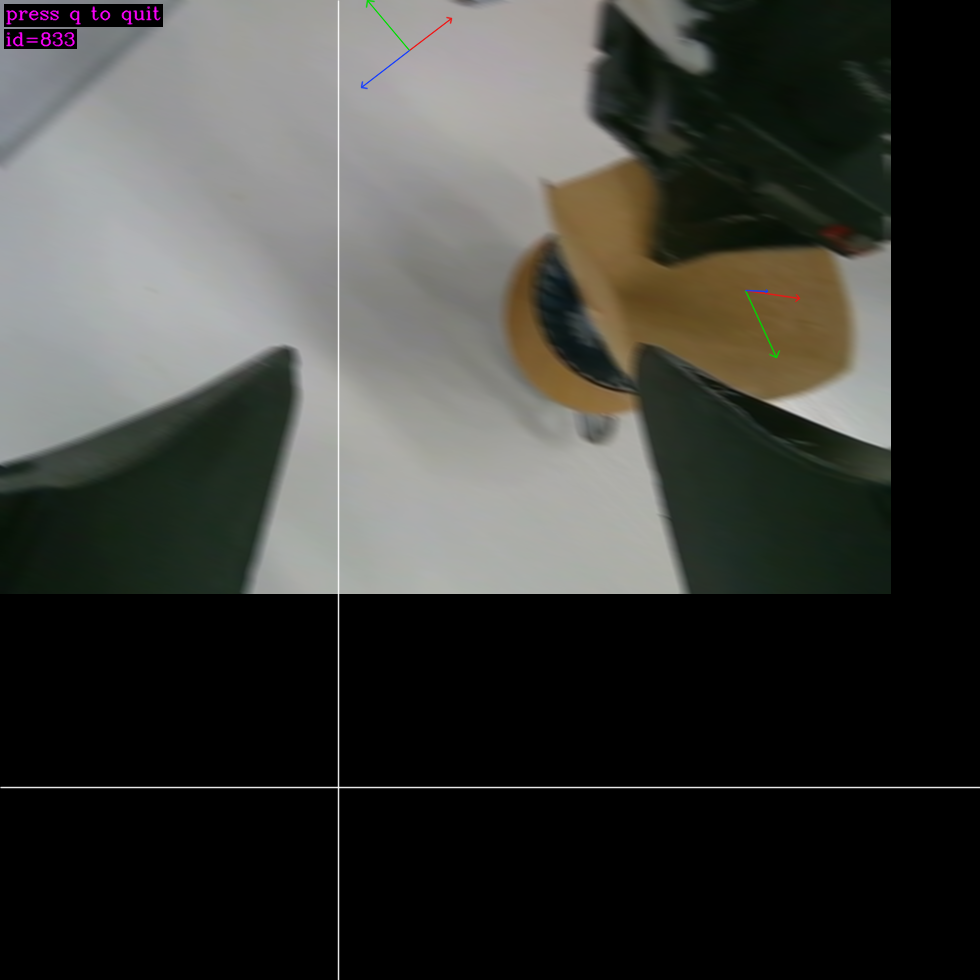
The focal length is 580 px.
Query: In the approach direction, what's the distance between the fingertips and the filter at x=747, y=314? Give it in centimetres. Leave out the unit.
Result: 6.5
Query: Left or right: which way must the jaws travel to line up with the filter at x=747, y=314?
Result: right
